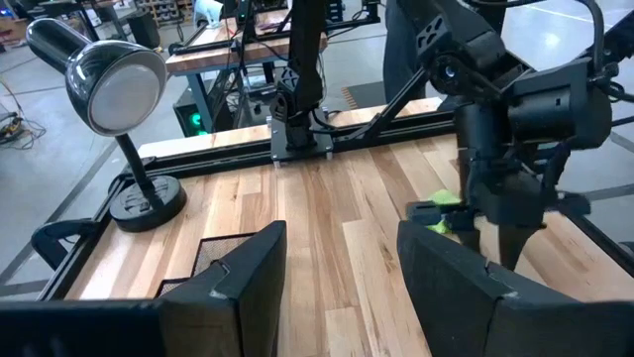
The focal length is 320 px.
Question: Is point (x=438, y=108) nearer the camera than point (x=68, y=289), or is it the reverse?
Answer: point (x=68, y=289)

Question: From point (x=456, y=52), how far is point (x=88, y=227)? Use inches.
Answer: around 24.0 in

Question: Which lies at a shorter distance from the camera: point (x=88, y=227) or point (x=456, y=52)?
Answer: point (x=456, y=52)

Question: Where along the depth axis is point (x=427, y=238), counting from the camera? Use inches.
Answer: around 3.6 in

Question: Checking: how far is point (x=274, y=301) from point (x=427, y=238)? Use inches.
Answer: around 1.8 in

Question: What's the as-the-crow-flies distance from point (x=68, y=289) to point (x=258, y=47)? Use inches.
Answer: around 54.5 in

